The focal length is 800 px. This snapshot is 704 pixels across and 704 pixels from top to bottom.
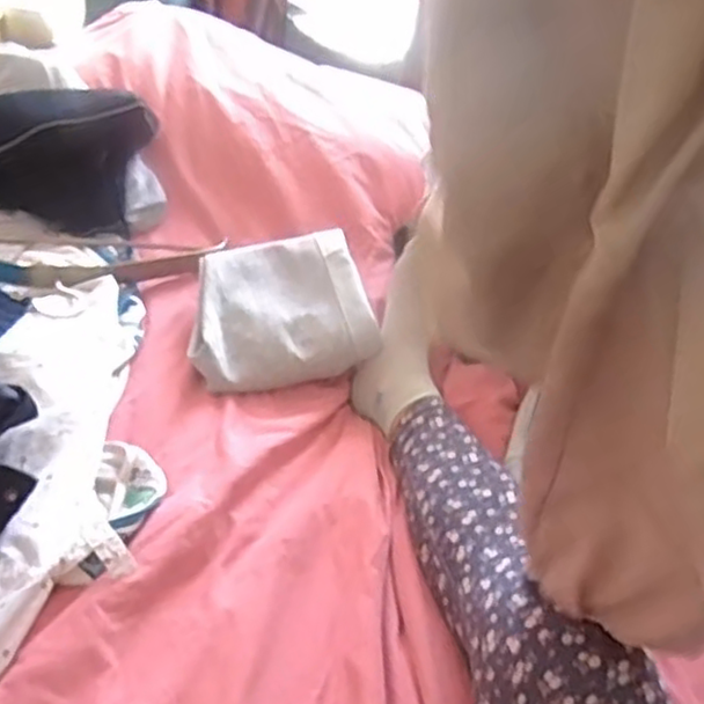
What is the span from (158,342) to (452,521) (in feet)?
1.39

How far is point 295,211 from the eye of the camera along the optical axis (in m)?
1.12

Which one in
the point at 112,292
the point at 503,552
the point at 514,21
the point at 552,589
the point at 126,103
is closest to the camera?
the point at 514,21

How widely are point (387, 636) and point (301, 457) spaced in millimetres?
220

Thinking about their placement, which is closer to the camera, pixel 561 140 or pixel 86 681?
pixel 561 140

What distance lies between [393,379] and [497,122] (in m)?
0.57

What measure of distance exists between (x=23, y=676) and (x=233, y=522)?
8.92 inches

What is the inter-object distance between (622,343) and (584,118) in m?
0.10

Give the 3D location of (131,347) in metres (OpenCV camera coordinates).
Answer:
(-0.256, -0.004, 0.914)

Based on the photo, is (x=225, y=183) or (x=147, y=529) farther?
(x=225, y=183)

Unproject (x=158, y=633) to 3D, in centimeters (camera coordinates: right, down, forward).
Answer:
(-16.1, 23.4, 63.7)

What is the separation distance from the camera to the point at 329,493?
0.78 m

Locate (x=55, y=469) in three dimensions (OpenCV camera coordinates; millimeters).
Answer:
(-272, 107, 709)

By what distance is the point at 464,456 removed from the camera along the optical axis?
0.77 metres

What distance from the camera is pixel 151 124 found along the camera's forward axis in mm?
1140

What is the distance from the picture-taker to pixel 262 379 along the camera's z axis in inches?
34.81

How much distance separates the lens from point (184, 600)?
666 millimetres

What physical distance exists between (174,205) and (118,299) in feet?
0.83

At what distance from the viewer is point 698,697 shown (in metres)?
0.66

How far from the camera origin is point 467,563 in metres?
0.67

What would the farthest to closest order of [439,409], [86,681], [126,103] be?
1. [126,103]
2. [439,409]
3. [86,681]

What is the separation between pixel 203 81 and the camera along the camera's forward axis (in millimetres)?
1251

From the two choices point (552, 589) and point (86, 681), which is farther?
point (86, 681)
